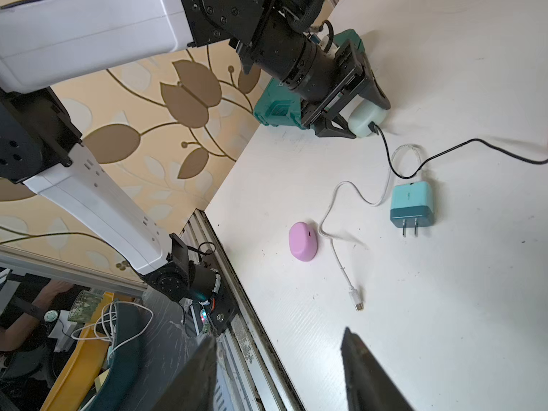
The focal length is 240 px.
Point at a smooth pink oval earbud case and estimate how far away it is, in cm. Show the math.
Pixel: (303, 235)
Edges: (289, 242), (317, 240)
Apparent size = sqrt((317 - 289)^2 + (242 - 240)^2) = 28 px
Real size: about 4.3 cm
Depth = focal length * real size / apparent size = 240 * 4.3 / 28 = 36.9 cm
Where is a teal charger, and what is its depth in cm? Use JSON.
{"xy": [413, 197], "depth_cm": 27.8}
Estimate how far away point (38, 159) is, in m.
0.251
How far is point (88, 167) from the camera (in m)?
0.309
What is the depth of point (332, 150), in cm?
44.1
